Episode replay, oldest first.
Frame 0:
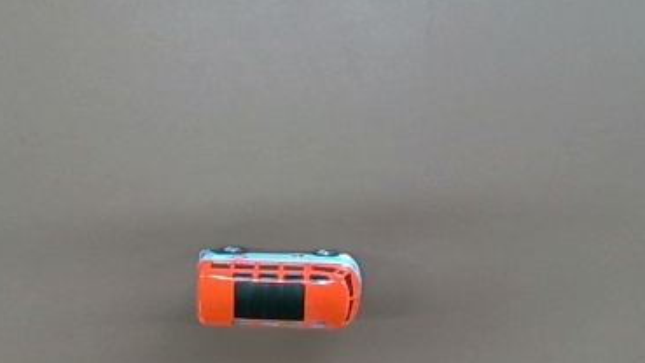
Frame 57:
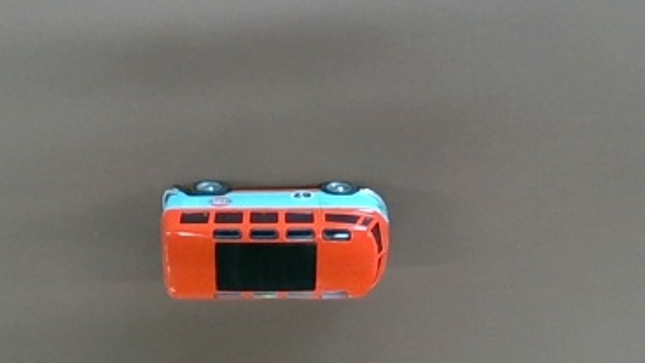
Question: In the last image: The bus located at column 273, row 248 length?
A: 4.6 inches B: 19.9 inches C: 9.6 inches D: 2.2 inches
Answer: A: 4.6 inches

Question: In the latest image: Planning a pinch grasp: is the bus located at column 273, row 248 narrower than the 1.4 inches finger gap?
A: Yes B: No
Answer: B: No

